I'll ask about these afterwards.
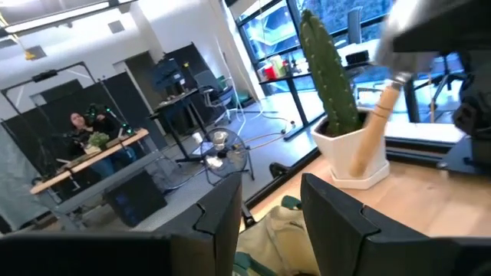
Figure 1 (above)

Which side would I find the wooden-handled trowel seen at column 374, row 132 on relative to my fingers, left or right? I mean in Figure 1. Right.
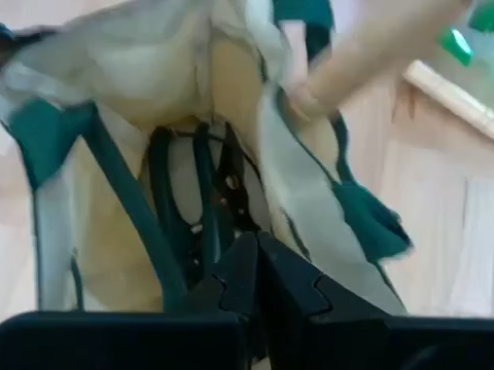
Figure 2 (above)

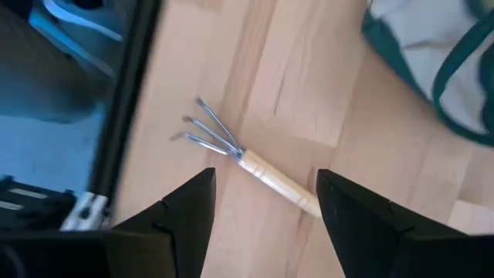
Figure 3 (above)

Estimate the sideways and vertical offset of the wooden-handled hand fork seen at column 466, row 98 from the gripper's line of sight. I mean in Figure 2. 0.186 m right, 0.033 m up.
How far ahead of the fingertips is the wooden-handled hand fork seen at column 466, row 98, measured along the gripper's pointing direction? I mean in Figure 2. Approximately 0.178 m.
